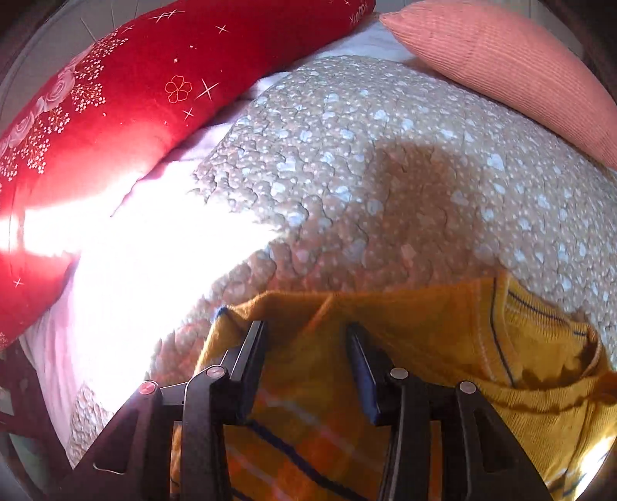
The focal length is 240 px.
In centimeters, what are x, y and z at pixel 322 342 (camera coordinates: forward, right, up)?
(10.8, 0.7, -3.7)

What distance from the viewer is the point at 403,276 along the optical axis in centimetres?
12.6

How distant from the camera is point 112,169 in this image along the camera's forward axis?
18.9 centimetres

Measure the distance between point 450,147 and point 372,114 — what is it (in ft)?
0.255

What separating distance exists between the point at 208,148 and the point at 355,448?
0.271 meters

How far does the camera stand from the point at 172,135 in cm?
22.7

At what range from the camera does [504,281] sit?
3.91 inches

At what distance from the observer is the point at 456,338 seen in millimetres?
98

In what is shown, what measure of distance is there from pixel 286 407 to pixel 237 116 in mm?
271

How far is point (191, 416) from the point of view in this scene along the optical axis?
0.050 m

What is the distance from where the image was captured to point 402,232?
0.447ft

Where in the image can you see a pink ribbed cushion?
[501,66]

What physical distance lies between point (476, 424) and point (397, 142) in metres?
0.191

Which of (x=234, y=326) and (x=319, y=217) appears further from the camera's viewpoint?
(x=319, y=217)

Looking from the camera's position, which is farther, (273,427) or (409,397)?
(273,427)

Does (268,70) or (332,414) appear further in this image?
(268,70)

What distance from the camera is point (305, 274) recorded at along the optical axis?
138 millimetres

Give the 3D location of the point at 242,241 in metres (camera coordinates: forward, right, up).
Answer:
(0.156, -0.044, 0.015)

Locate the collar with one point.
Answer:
(540, 347)
